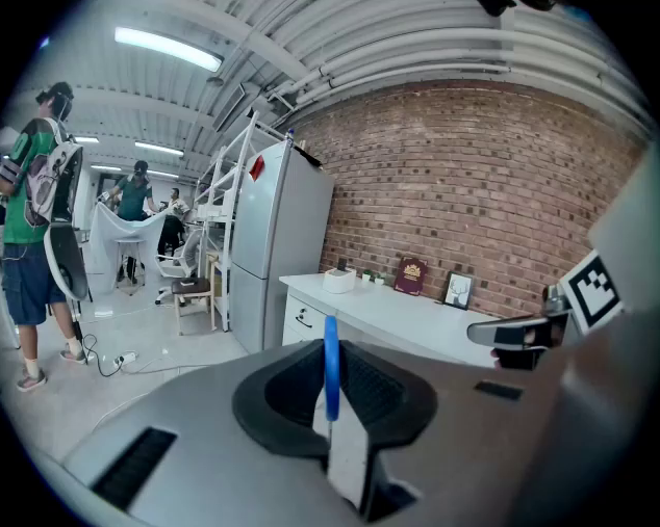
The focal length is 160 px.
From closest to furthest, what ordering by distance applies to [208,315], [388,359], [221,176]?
[388,359]
[208,315]
[221,176]

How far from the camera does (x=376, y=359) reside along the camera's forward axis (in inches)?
3.08

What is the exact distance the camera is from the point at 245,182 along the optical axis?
1.048m

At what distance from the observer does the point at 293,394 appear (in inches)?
2.58

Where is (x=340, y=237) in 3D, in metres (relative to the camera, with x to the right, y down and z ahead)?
(0.091, -0.218, 1.298)

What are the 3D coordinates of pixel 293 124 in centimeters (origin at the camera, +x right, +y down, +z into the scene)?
(-52.5, -197.9, 176.2)

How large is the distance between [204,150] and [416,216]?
4.995 m

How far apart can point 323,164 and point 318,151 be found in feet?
0.733

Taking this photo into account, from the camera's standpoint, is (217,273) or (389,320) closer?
(389,320)

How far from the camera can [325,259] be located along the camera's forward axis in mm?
1396

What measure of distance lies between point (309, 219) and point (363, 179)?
0.558 metres

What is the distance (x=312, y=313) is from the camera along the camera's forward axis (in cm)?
71.0

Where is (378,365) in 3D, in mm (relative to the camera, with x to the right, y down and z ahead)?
(24, 52, 69)

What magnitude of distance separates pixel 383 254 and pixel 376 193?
1.524 feet

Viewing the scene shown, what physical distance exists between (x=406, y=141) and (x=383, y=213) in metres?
0.605

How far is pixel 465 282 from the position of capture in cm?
75.4

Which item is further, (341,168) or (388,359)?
(341,168)

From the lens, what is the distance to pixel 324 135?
55.96 inches

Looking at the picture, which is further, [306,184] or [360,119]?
[360,119]

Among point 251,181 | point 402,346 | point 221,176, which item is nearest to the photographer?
point 402,346

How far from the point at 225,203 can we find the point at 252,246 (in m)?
0.807

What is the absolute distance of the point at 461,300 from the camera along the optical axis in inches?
29.33

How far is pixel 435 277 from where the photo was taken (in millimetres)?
877
